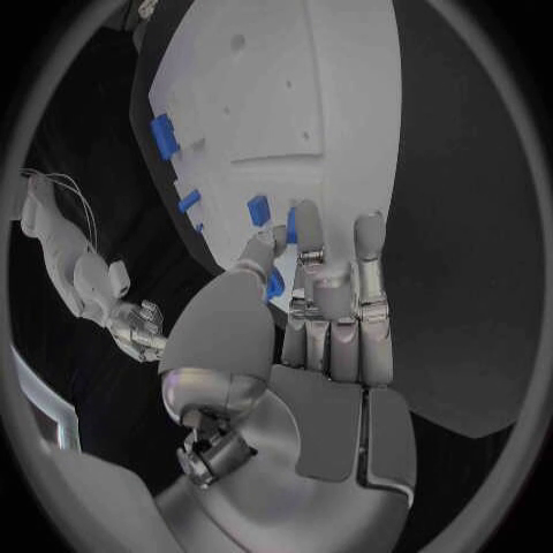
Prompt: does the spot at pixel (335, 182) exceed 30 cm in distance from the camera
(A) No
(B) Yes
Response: (A) No

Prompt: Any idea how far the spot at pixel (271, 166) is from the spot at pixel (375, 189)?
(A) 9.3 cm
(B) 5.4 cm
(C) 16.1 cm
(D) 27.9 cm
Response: (A) 9.3 cm

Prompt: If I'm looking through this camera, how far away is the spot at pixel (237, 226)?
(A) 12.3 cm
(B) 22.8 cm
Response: (B) 22.8 cm

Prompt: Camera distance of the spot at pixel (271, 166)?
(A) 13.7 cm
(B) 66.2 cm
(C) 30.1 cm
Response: (A) 13.7 cm

